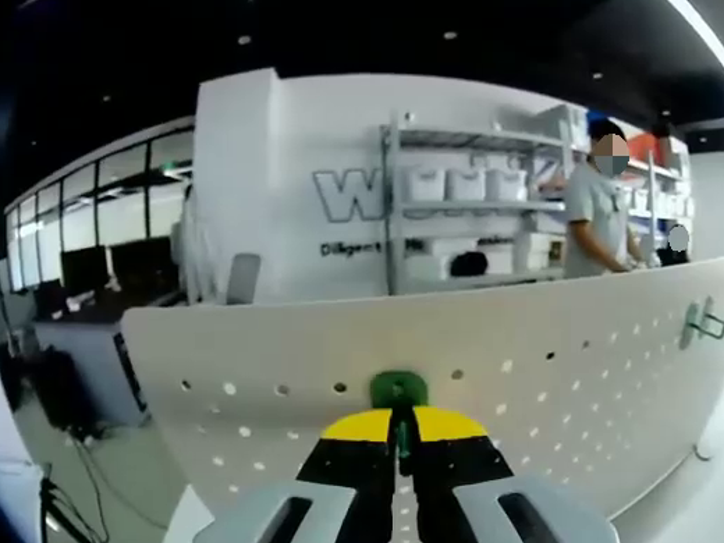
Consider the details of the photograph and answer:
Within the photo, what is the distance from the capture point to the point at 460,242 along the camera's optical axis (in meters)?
2.244

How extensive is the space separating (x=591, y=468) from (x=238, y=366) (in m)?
0.264

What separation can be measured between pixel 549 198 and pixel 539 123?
0.833 m

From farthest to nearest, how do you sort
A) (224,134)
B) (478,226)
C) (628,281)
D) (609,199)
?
(478,226) > (224,134) > (609,199) > (628,281)

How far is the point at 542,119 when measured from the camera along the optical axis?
2.248m

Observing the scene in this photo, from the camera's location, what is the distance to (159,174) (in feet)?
9.140

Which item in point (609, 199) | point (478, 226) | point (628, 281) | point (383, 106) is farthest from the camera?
point (478, 226)

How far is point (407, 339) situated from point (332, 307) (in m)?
0.033

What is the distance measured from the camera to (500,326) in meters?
0.118

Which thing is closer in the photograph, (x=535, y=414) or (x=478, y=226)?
(x=535, y=414)

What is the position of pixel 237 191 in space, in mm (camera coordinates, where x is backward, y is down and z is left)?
(-2204, -639, 1026)

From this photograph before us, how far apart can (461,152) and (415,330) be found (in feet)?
8.884

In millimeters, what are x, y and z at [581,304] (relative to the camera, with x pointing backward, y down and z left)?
(-117, 17, -108)

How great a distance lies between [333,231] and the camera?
8.384 feet

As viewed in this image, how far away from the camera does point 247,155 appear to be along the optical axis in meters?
2.164

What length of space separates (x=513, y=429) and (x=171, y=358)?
0.178 m

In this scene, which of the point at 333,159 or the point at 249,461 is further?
the point at 333,159

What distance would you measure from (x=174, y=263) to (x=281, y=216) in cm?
103.5

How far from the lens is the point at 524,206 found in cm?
201.8

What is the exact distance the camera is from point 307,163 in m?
2.440

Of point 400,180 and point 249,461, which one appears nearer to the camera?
point 249,461

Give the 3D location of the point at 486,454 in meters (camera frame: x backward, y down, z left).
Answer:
(-0.063, 0.049, -0.032)

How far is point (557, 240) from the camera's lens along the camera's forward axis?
220.2 centimetres
